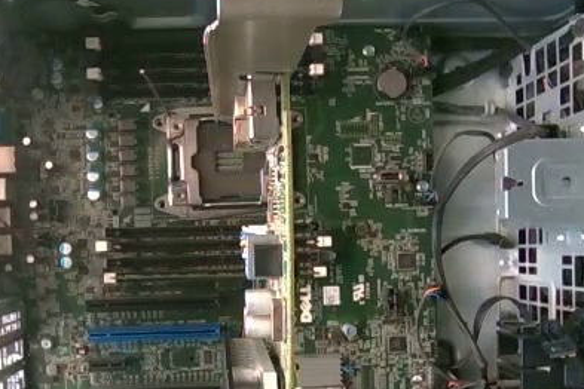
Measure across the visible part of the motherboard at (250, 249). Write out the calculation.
Physical size ≈ 29.4 cm
Endpoints: (3, 273), (429, 232)
Size in the image = √((429 - 3)² + (273 - 232)²) = 428 px
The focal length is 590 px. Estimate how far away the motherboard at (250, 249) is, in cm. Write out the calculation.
Depth = focal length × physical size / size in the image = 590 × 29.4 / 428 = 40.5 cm
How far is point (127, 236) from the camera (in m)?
0.40
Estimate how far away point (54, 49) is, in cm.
39.4
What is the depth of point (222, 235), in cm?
40.1
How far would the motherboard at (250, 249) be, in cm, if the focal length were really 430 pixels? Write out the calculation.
Depth = focal length × physical size / size in the image = 430 × 29.4 / 428 = 29.5 cm
